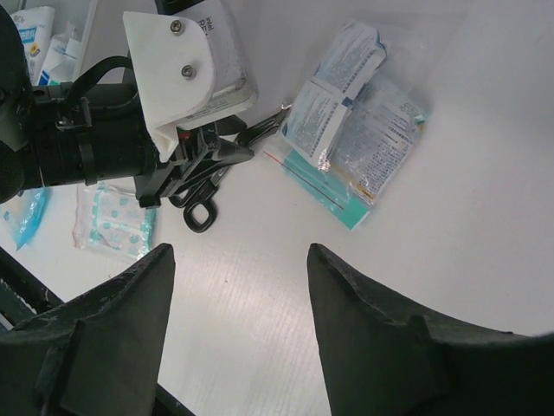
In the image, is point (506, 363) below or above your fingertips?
below

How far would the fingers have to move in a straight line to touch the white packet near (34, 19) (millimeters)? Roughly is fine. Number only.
436

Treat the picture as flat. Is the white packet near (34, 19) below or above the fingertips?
above

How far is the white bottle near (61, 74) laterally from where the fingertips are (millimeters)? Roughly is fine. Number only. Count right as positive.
-180

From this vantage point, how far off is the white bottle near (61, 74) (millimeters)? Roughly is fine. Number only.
371

